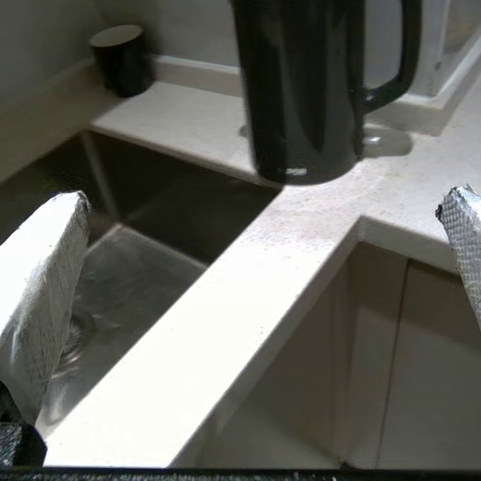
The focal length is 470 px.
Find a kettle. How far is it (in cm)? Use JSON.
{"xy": [296, 1], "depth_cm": 42.7}
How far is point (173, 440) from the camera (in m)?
0.354
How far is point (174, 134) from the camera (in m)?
0.690
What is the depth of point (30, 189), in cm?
73.1
